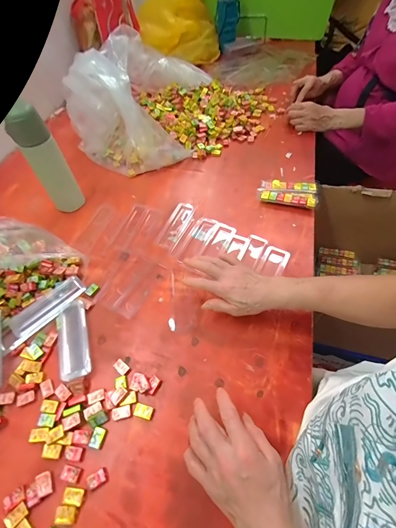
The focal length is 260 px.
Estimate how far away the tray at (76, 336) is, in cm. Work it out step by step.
Edge pixels: (71, 303), (79, 380)
Physical size ~ 13.6 cm
Size in pixels = sqrt((79 - 71)**2 + (380 - 303)**2) = 77 px
Distance = focal length * physical size / size in pixels = 260 * 13.6 / 77 = 45.9 cm
